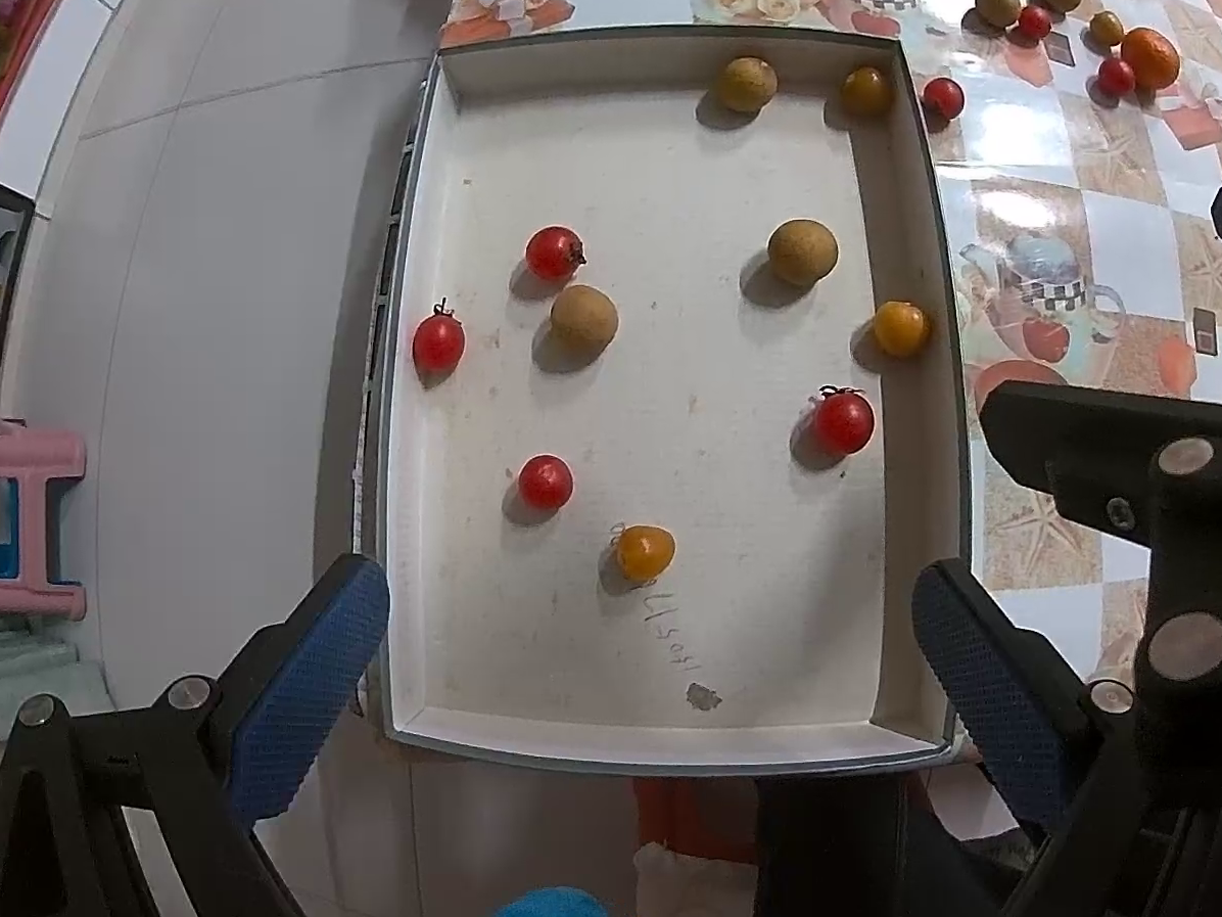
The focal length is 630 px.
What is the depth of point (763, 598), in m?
0.23
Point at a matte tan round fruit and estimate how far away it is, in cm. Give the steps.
Position in the image: (802, 249)
Endpoints: (777, 227), (825, 275)
Apparent size = sqrt((825 - 777)**2 + (275 - 227)**2) = 68 px
True size ~ 2.5 cm
Distance = focal length * true size / apparent size = 630 * 2.5 / 68 = 23.2 cm
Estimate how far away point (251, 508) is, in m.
0.84
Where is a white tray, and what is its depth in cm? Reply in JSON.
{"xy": [518, 651], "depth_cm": 22.9}
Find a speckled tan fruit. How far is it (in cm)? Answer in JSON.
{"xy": [995, 0], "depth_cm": 25.3}
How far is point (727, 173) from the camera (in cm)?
26.0
